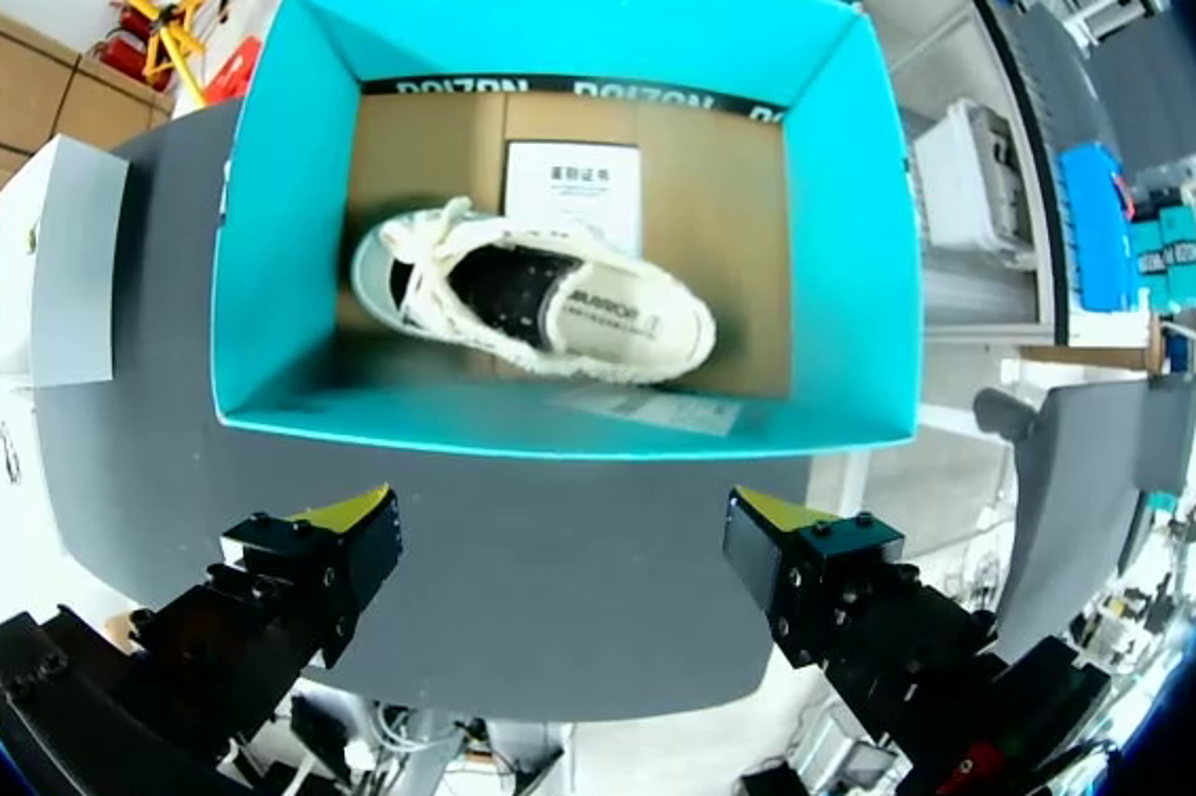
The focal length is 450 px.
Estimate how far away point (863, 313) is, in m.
0.249
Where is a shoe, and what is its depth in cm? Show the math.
Position in the image: (552, 302)
Opposite edges: (517, 366), (551, 231)
Apparent size = sqrt((551 - 517)^2 + (366 - 231)^2) = 139 px
Real size ≈ 8.2 cm
Depth = focal length * real size / apparent size = 450 * 8.2 / 139 = 26.5 cm
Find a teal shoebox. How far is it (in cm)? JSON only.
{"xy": [368, 28], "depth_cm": 24.7}
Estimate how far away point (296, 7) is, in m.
0.200
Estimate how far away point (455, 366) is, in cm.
34.2
